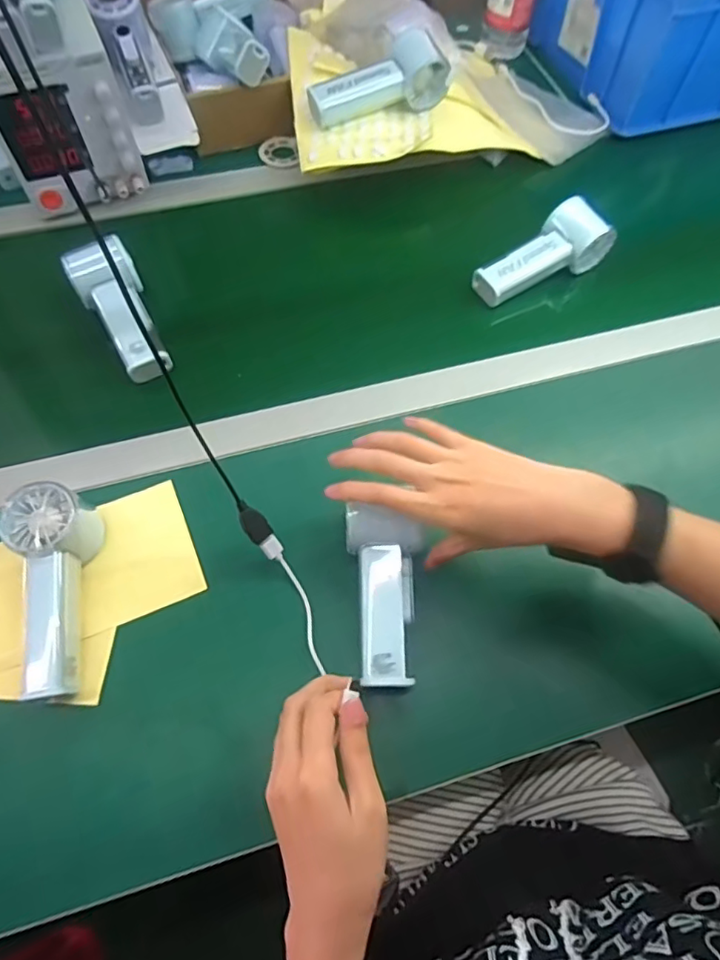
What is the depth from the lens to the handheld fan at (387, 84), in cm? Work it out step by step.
Edges: (320, 128), (443, 54)
True span across the view: about 15.9 cm
Span in pixels = sqrt((443 - 320)^2 + (128 - 54)^2) = 144 px
Focal length: about 560 px
Depth = focal length * true span / span in pixels = 560 * 15.9 / 144 = 61.8 cm
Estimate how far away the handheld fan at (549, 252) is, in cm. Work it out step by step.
Edges: (486, 305), (601, 216)
True span across the view: about 15.2 cm
Span in pixels = sqrt((601 - 486)^2 + (305 - 216)^2) = 145 px
Depth = focal length * true span / span in pixels = 560 * 15.2 / 145 = 58.7 cm
